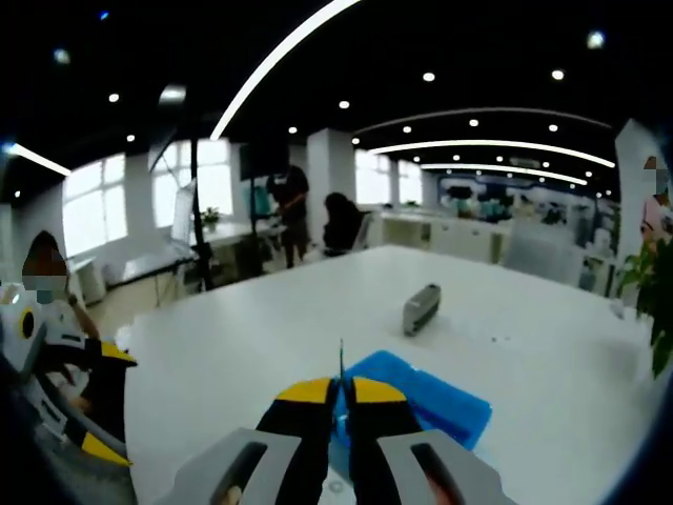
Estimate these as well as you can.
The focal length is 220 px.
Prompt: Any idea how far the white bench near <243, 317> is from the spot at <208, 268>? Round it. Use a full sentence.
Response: The Euclidean distance from the white bench near <243, 317> to the spot at <208, 268> measures 43 centimeters.

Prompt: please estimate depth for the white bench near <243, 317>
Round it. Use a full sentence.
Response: Along the camera's viewing axis, the white bench near <243, 317> is 48 centimeters out.

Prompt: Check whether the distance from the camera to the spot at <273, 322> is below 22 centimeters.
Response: no

